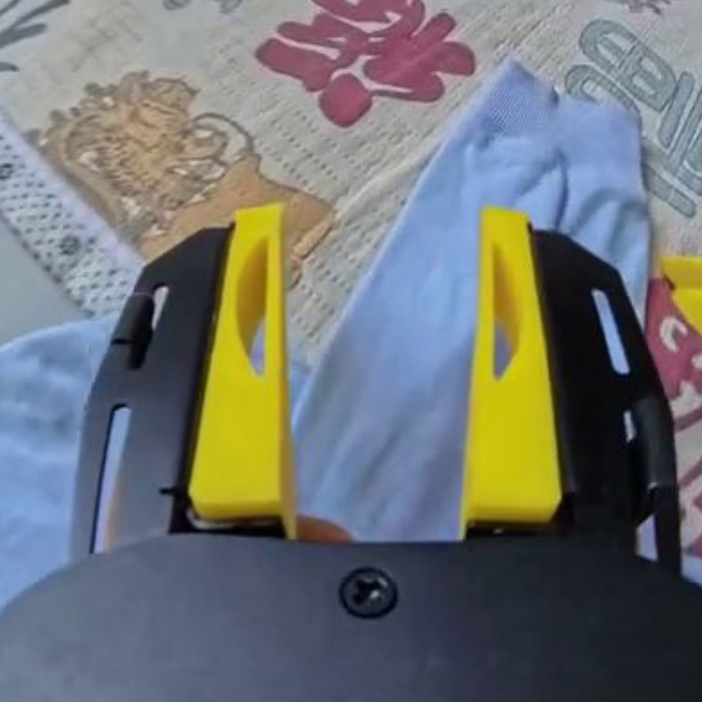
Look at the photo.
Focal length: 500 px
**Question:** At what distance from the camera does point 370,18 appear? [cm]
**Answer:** approximately 29.2 centimetres

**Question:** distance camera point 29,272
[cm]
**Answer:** approximately 22.5 centimetres

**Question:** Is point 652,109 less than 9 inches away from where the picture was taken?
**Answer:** no

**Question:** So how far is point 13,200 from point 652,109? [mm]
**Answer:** approximately 441 millimetres

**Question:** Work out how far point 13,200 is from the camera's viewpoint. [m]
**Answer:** approximately 0.230 metres

